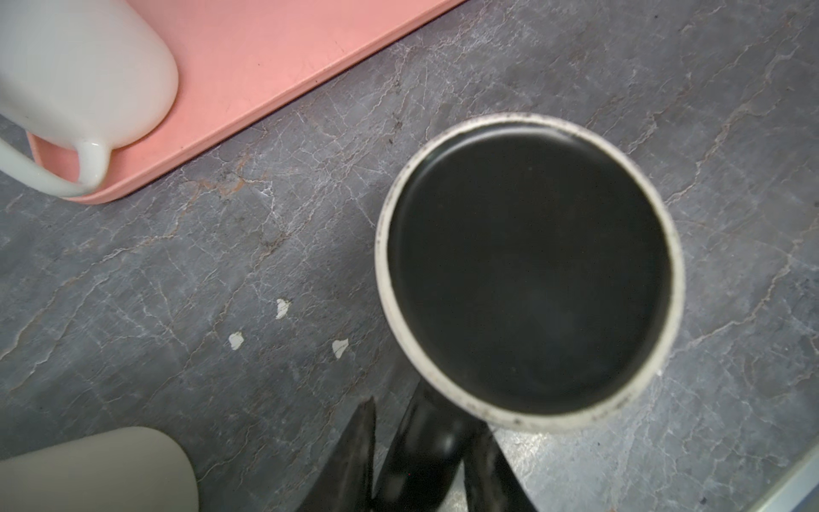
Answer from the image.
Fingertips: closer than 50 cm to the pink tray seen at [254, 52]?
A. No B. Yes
B
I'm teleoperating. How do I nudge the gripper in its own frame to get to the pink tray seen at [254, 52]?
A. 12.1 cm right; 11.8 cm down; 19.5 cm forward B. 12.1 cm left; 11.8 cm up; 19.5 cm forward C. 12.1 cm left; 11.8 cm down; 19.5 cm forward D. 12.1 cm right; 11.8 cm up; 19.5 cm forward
B
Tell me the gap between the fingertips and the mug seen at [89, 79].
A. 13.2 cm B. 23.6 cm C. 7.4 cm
B
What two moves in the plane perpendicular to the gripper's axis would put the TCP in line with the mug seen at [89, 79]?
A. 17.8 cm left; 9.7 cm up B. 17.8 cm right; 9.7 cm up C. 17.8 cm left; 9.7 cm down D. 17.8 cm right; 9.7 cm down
A
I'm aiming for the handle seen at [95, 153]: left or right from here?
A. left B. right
A
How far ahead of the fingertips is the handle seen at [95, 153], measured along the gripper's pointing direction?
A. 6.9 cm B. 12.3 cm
B
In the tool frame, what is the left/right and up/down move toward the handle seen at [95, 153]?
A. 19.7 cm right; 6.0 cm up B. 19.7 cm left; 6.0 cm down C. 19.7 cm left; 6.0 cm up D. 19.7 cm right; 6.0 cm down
C
